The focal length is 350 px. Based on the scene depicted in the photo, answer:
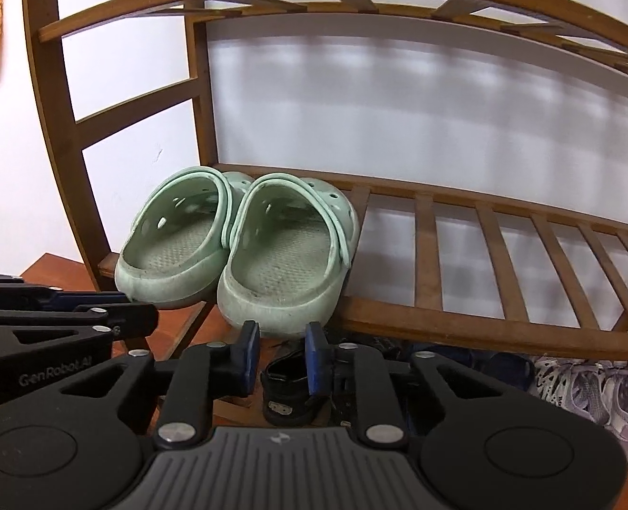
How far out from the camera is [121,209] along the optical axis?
0.547 m

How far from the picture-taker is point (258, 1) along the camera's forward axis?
20.6 cm

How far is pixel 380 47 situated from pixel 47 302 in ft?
1.192

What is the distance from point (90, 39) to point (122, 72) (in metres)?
0.089

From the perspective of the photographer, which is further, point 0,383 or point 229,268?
point 229,268

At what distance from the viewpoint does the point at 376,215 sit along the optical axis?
0.439 m

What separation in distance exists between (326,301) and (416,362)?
91 mm

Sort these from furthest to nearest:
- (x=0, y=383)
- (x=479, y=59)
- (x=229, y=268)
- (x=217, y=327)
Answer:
(x=217, y=327) → (x=479, y=59) → (x=229, y=268) → (x=0, y=383)

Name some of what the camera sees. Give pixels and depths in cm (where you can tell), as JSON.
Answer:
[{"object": "rack", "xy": [483, 259]}, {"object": "black sandal", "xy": [288, 392], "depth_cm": 32.9}]

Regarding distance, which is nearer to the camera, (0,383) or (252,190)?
(0,383)

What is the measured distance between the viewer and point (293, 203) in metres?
0.238

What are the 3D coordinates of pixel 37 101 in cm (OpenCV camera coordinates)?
(-18.6, -10.5, 17.1)

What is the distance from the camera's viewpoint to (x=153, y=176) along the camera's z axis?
1.606 ft

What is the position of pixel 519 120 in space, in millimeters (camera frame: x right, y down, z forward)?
(231, -145, 325)

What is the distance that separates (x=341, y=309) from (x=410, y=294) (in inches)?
11.58

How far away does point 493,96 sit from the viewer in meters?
0.320

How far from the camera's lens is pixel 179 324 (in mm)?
540

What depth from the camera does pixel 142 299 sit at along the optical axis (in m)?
0.192
